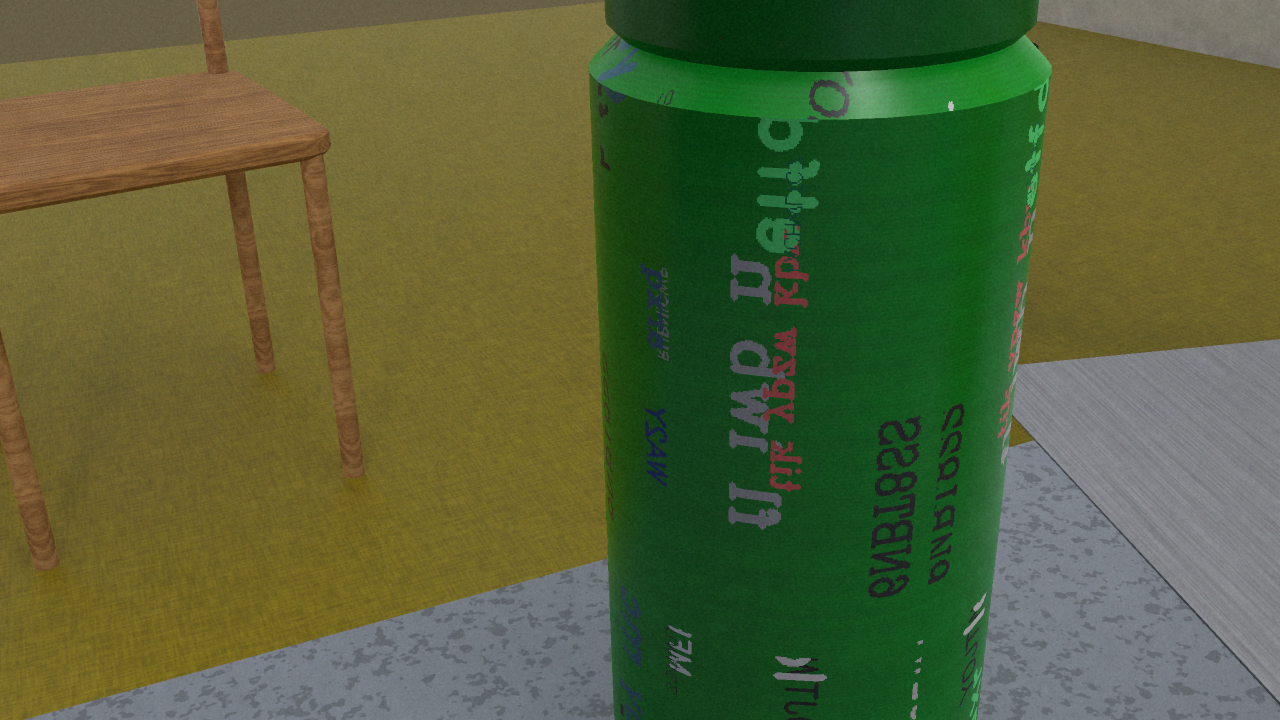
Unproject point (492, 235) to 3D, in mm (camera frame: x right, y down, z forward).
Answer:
(-288, -243, 2522)

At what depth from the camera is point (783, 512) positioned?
19.1 centimetres

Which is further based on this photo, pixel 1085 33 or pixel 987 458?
pixel 1085 33

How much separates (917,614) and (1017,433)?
1.63 m

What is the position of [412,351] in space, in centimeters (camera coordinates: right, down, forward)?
(-36.0, -1.3, 204.2)

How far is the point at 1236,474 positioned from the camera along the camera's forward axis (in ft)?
1.09

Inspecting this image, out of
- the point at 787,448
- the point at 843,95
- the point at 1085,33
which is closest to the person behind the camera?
the point at 843,95

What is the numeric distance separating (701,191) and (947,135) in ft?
0.11

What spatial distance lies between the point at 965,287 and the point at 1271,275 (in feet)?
7.63

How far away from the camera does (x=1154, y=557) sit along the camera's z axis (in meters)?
0.30

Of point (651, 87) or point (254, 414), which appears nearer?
point (651, 87)

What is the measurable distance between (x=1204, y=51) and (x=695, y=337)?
161.12 inches

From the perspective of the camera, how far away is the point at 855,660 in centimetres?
20.2

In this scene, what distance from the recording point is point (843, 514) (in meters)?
0.19

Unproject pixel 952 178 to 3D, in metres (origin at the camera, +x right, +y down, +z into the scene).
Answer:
(0.042, -0.024, 0.172)

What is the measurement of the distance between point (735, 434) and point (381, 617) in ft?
4.24

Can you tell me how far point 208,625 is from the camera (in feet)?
4.62

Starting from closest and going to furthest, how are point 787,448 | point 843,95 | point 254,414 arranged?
point 843,95, point 787,448, point 254,414

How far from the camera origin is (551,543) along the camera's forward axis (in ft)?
5.05

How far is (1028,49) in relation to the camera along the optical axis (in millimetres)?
184

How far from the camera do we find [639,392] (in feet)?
0.65

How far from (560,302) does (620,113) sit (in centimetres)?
203.3
